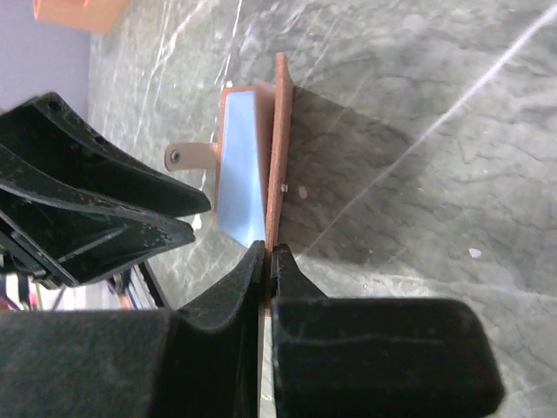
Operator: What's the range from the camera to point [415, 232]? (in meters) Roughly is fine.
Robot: 0.15 m
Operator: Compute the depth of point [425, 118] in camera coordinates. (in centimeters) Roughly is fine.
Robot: 14 cm
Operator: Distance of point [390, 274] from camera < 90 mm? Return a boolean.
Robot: false
